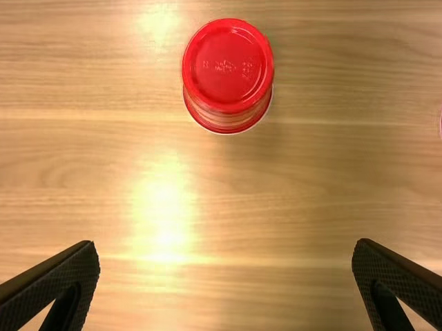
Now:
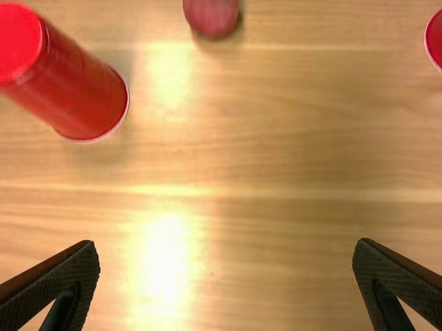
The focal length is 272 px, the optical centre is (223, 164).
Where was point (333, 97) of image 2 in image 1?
[343, 175]
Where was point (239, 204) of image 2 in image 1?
[247, 271]
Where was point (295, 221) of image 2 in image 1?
[295, 284]
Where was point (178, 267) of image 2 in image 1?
[195, 319]
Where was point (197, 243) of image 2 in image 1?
[210, 301]
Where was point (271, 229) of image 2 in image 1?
[274, 291]
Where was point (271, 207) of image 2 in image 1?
[275, 274]
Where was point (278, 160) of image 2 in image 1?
[285, 234]
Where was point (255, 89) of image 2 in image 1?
[267, 165]
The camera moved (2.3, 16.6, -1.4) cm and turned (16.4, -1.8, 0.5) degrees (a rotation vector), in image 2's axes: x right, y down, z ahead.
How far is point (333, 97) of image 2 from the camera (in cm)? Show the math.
Match in image 1: (343, 175)
Lens distortion: small
Without the rotation = (343, 175) rotated by (-16.4, 1.8, -0.5) degrees = (361, 256)
Parallax in y = 256 − 97 = 159 px
Pixels from centre = 256 − 164 = 92 px
Depth = (focal length × move down − pixels from centre × move ahead) ÷ parallax = (272 × 16.6 − 92 × (-1.4)) ÷ 159 = (4515.2 − (-128.8)) ÷ 159 = 4644 ÷ 159 = 29.2 cm
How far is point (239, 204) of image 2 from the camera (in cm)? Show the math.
Match in image 1: (247, 271)
Lens distortion: small
Without the rotation = (247, 271) rotated by (-16.4, 1.8, -0.5) degrees = (262, 376)
Parallax in y = 376 − 204 = 172 px
Pixels from centre = 376 − 164 = 212 px
Depth = (focal length × move down − pixels from centre × move ahead) ÷ parallax = (272 × 16.6 − 212 × (-1.4)) ÷ 172 = (4515.2 − (-296.8)) ÷ 172 = 4812 ÷ 172 = 28.0 cm
